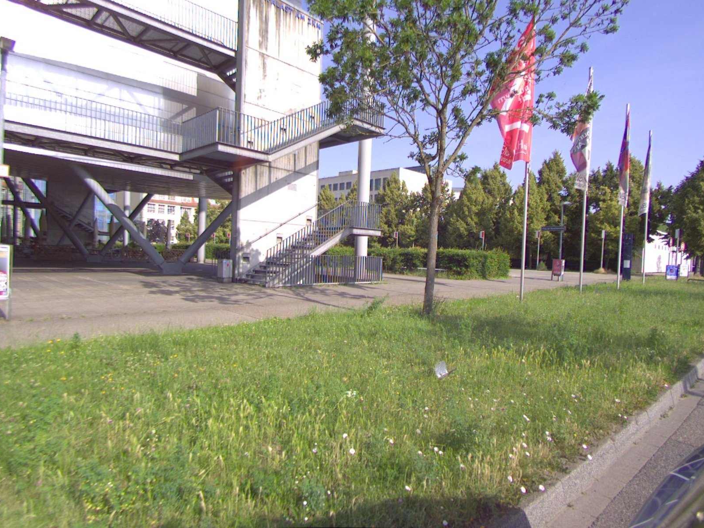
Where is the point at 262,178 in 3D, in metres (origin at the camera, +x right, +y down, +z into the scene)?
(-3.42, -3.09, 16.32)

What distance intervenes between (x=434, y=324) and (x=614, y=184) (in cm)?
4841

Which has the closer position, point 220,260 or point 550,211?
point 220,260

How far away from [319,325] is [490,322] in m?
3.35

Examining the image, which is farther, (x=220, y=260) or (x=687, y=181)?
(x=687, y=181)

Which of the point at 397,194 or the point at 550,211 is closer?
the point at 550,211

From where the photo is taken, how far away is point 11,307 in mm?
8626

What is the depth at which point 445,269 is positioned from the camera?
79.9ft

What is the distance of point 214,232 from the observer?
1987 cm

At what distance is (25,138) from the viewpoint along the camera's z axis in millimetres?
12717

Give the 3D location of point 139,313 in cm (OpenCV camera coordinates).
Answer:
(-426, 96, 858)

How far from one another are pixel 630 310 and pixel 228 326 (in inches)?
355

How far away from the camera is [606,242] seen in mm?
42597

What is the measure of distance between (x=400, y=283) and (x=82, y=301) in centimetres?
1278

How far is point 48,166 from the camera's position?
16.0m

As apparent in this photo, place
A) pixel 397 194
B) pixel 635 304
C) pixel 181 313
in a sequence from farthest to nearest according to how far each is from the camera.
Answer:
pixel 397 194, pixel 635 304, pixel 181 313

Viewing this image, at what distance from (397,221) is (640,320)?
56960 millimetres

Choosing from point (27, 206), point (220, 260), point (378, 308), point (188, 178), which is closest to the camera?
point (378, 308)

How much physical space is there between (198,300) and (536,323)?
7728 mm

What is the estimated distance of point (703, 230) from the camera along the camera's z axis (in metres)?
37.1

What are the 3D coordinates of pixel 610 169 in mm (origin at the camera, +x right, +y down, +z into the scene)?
(27575, -9705, 47837)

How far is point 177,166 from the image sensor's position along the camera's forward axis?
15572 mm

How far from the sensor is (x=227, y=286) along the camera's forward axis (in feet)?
48.0
